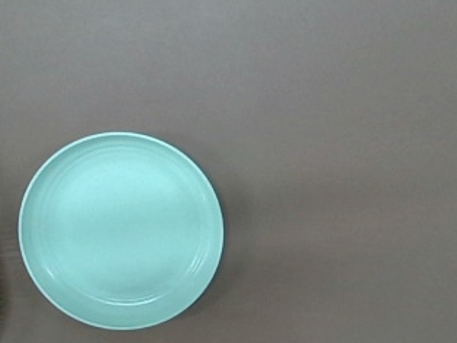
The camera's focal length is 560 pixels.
> Can you tell whether the mint-green plate is broader than 9 cm? True or false?
True
